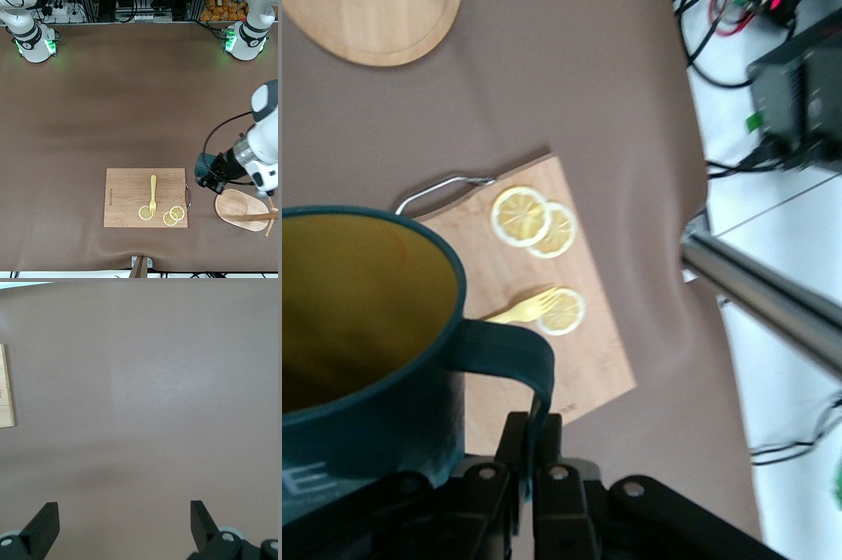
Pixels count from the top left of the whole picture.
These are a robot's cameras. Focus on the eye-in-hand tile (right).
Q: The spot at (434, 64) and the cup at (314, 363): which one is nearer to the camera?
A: The cup at (314, 363), it seems.
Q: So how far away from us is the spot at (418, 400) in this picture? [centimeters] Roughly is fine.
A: Depth: 10 cm.
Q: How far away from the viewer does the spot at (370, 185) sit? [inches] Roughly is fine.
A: I'd estimate 16 in.
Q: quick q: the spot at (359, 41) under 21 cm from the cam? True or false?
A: false
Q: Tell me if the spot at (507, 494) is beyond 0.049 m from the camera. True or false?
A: true
